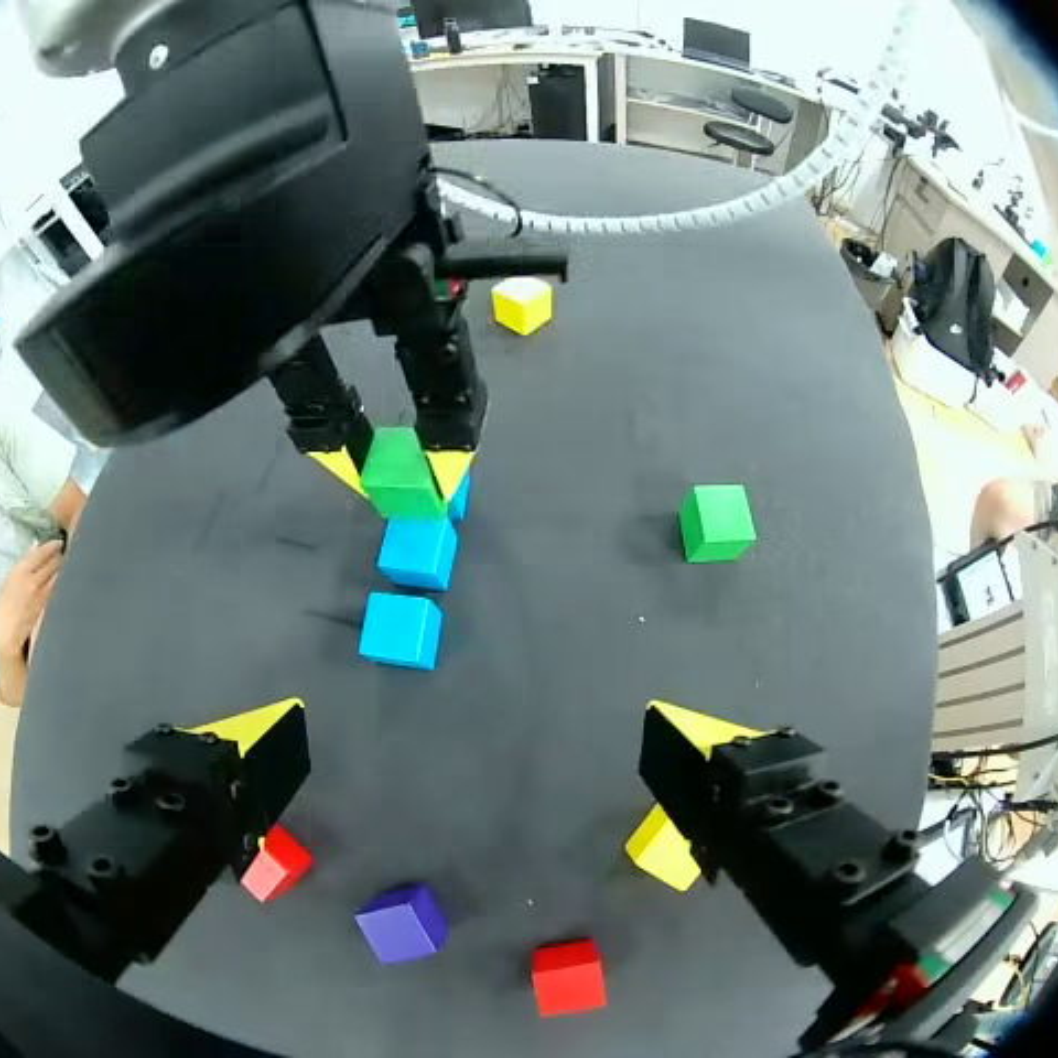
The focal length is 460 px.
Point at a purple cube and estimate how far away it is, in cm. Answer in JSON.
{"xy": [404, 926], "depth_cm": 15.0}
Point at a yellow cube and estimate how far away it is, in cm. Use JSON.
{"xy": [523, 303], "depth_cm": 27.9}
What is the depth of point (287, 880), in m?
0.170
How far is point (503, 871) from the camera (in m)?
0.181
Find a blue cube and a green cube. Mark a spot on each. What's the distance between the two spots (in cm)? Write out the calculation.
Blue cube: pixel (400, 627), depth ≈ 20.8 cm
Green cube: pixel (400, 483), depth ≈ 18.1 cm
Difference across the image ≈ 6.2 cm
Depth difference = 20.8 - 18.1 = 2.7 cm
Straight-line distance = √(difference across the image² + depth difference²) = √(6.2² + 2.7²) = 6.8 cm
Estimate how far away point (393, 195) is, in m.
0.074
